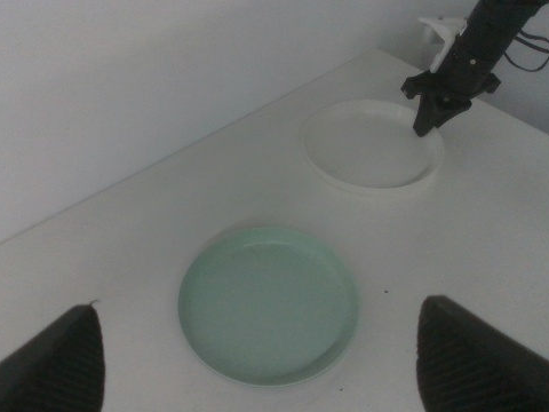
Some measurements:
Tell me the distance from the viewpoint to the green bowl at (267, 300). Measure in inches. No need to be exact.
22 inches

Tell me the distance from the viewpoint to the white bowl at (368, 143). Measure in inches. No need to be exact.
28 inches

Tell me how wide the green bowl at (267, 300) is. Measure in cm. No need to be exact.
19 centimetres

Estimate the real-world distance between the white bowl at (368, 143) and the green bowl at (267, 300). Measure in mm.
286 millimetres

